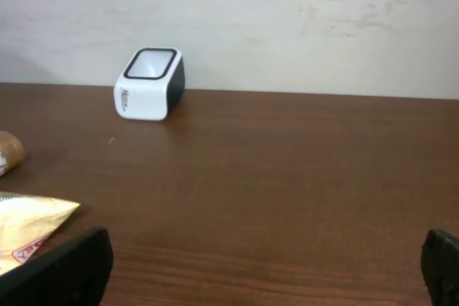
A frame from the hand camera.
The gap between the jaw tips and the yellow packet at 4,222 is about 274 mm.
